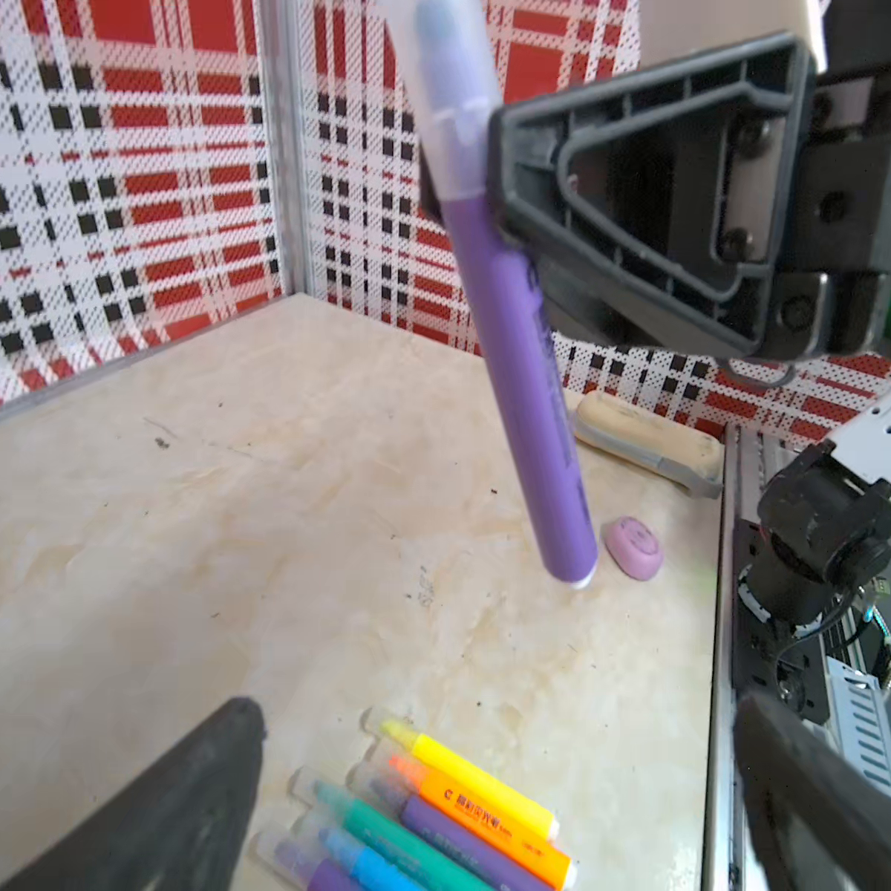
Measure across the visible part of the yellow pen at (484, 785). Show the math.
Physical span: about 13.6 cm
Edges: (367, 713), (558, 831)
Span in the image = sqrt((558 - 367)^2 + (831 - 713)^2) = 225 px
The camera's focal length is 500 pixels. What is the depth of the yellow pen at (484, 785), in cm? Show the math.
Distance = focal length * physical span / span in the image = 500 * 13.6 / 225 = 30.2 cm
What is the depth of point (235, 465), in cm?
50.0
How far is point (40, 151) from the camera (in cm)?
50.9
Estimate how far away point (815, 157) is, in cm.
11.3
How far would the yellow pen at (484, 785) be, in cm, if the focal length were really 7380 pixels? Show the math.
Distance = focal length * physical span / span in the image = 7380 * 13.6 / 225 = 446.1 cm
